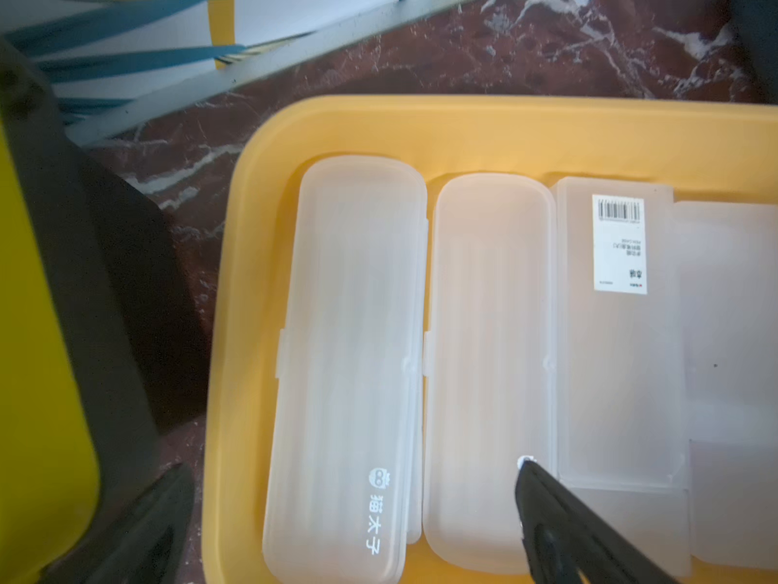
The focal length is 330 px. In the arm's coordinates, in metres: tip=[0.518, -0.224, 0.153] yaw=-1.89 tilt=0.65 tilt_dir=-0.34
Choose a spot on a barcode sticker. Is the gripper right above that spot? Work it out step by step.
Barcode sticker: pixel (618, 213)
Spot straight below the gripper: (351, 422)
Gap right in the picture ~ 0.163 m
Gap up in the picture ~ 0.110 m
Picture right, in the arm's axes = (cos(yaw), sin(yaw)) = (cos(-1.89), sin(-1.89)) = (-0.314, -0.949)
Picture up, in the arm's axes = (-sin(yaw), cos(yaw)) = (0.949, -0.314)
Move = gap right * picture right + gap up * picture up = 0.163 * (-0.314, -0.949) + 0.110 * (0.949, -0.314) = (0.053, -0.189) m
New position = tip + move = (0.518, -0.224) + (0.053, -0.189) = (0.571, -0.413) m
Distance to move = sqrt(0.053**2 + (-0.189)**2) = 0.196 m
Lined up (within 0.02 m)? 0.196 >= 0.02, so no
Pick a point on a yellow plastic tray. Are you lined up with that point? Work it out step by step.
Yellow plastic tray: pixel (731, 153)
Spot straight below the gripper: (351, 422)
Gap right in the picture ~ 0.213 m
Gap up in the picture ~ 0.135 m
Picture right, in the arm's axes = (cos(yaw), sin(yaw)) = (cos(-1.89), sin(-1.89)) = (-0.314, -0.949)
Picture up, in the arm's axes = (-sin(yaw), cos(yaw)) = (0.949, -0.314)
Move = gap right * picture right + gap up * picture up = 0.213 * (-0.314, -0.949) + 0.135 * (0.949, -0.314) = (0.061, -0.245) m
New position = tip + move = (0.518, -0.224) + (0.061, -0.245) = (0.579, -0.469) m
Distance to move = sqrt(0.061**2 + (-0.245)**2) = 0.252 m
Lined up (within 0.02 m)? 0.252 >= 0.02, so no
